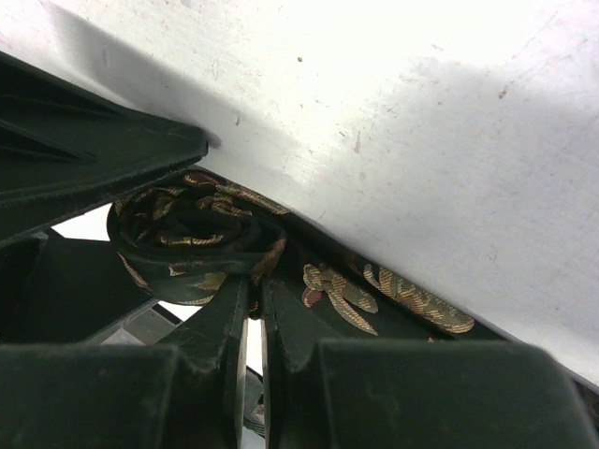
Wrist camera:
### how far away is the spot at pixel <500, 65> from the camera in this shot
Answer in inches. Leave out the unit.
3.1

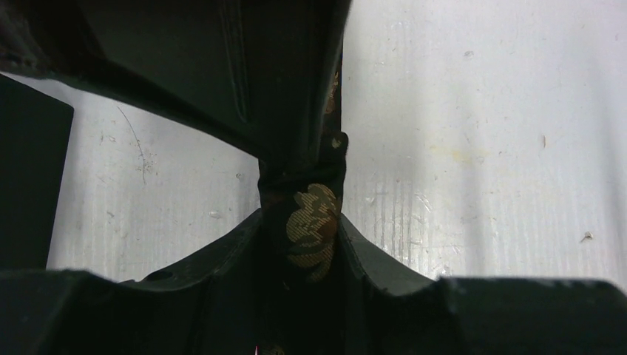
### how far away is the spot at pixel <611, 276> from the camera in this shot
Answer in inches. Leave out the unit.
6.0

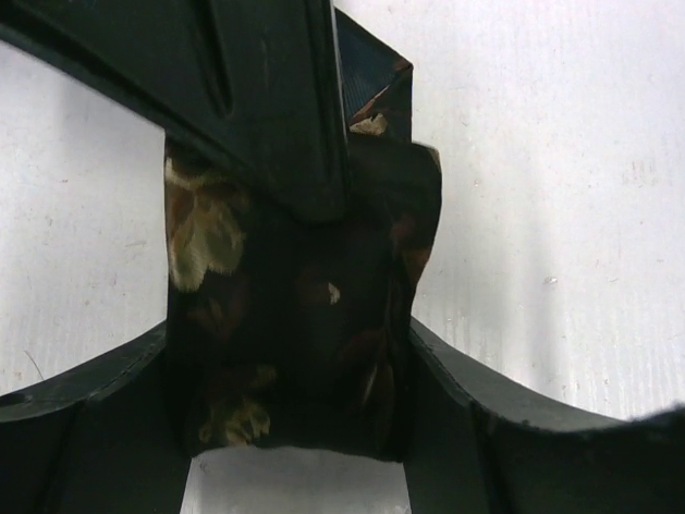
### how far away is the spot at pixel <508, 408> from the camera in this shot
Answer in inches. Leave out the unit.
2.9

